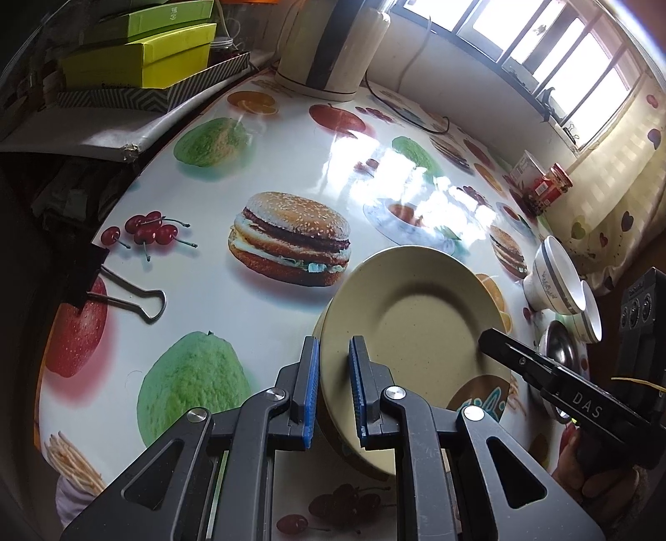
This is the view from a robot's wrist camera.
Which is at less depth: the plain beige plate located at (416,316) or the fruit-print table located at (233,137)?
The plain beige plate.
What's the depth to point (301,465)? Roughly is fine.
About 123mm.
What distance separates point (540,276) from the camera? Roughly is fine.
About 236mm.
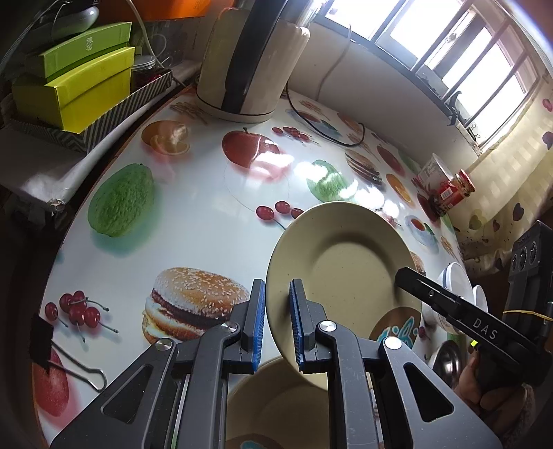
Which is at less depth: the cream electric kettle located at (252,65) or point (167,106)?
The cream electric kettle located at (252,65).
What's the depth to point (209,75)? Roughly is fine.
About 240mm.
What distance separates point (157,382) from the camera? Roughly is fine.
About 45mm.
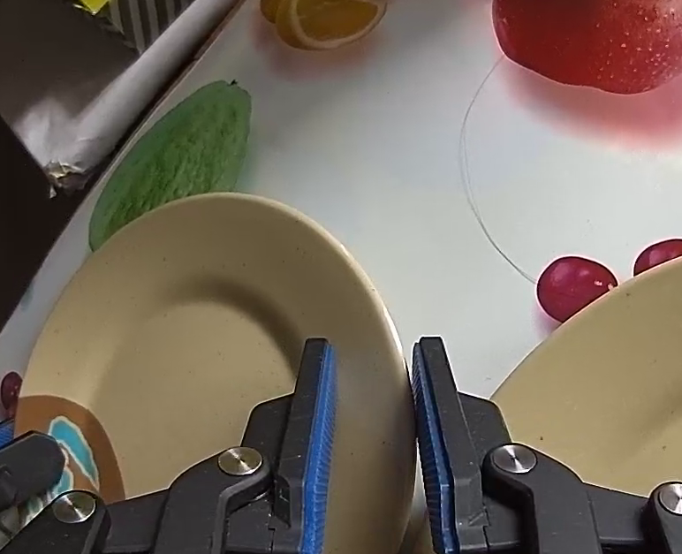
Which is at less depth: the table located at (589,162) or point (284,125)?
The table located at (589,162).
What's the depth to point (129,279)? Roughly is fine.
About 176mm.
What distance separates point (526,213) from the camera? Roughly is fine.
About 139mm.
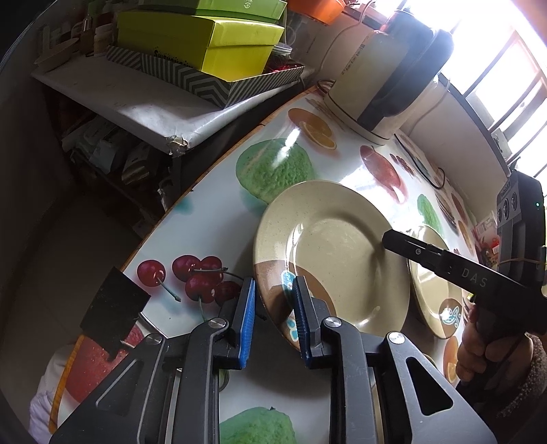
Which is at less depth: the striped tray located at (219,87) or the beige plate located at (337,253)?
The beige plate.
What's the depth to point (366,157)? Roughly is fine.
About 266mm.
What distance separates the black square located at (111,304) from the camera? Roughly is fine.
About 94mm.
